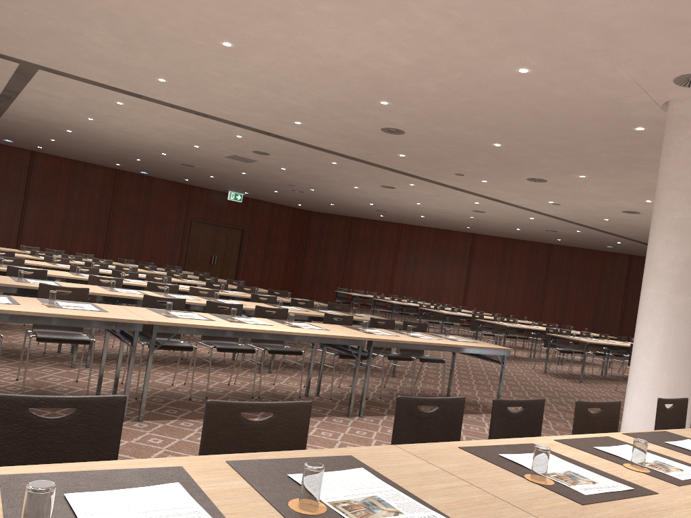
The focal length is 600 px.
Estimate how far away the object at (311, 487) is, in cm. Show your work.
Edges: (315, 461), (308, 512)
Physical span ~ 13.3 cm
Span in the image = sqrt((315 - 308)**2 + (512 - 461)**2) = 51 px
Depth = focal length * physical span / span in the image = 600 * 13.3 / 51 = 156.5 cm
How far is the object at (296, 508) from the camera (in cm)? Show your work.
Edges: (288, 504), (326, 510)
Physical span ~ 10.2 cm
Span in the image = sqrt((326 - 288)**2 + (510 - 504)**2) = 38 px
Depth = focal length * physical span / span in the image = 600 * 10.2 / 38 = 161.1 cm
